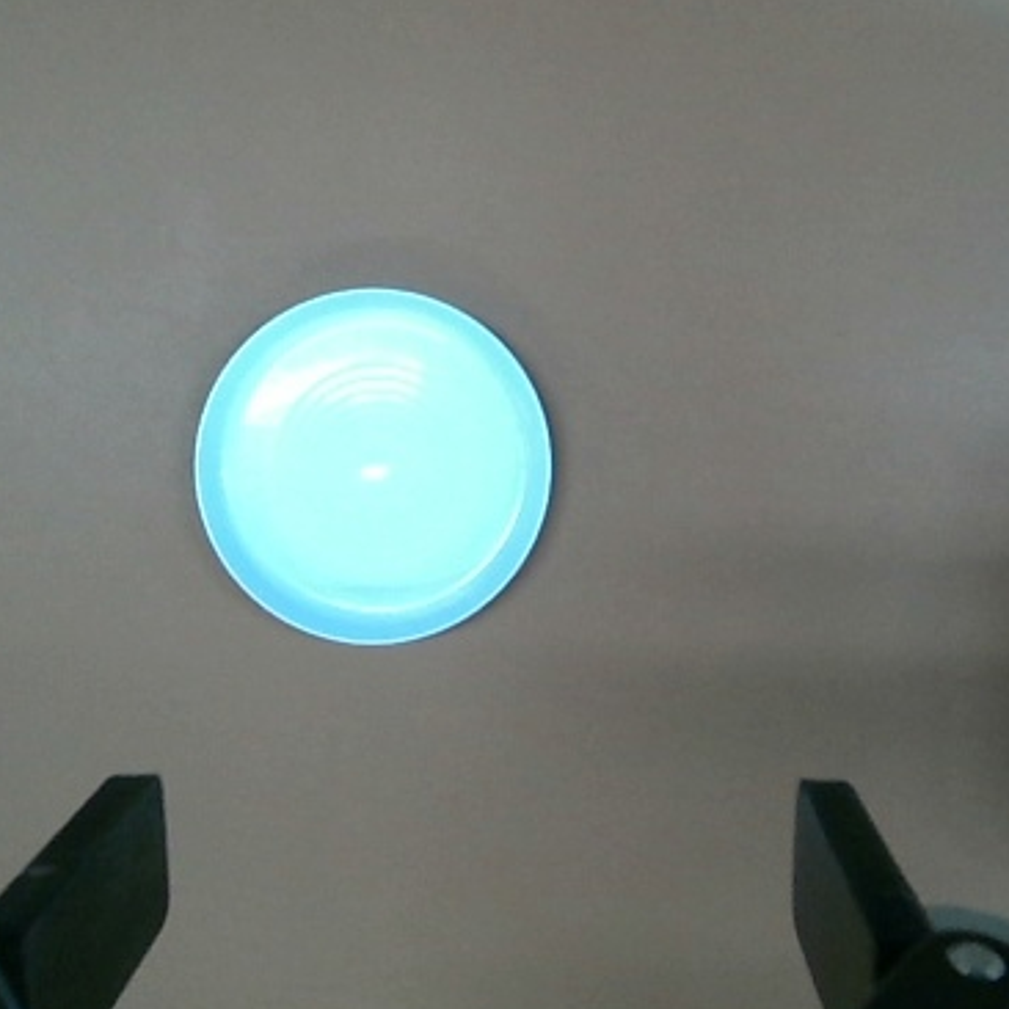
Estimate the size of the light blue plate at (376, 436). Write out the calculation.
Real span ≈ 18.5 cm
Edges: (373, 290), (373, 643)
Span in pixels = 643 − 290 = 353 px
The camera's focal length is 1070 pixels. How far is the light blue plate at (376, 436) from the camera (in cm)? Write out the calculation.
Depth = focal length × real span ÷ span in pixels = 1070 × 18.5 ÷ 353 = 56.1 cm
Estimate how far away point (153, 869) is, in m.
0.149
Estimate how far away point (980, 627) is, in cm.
58.0
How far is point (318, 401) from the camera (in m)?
0.570
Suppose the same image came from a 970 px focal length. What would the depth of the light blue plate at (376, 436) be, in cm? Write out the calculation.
Depth = focal length × real span ÷ span in pixels = 970 × 18.5 ÷ 353 = 50.8 cm
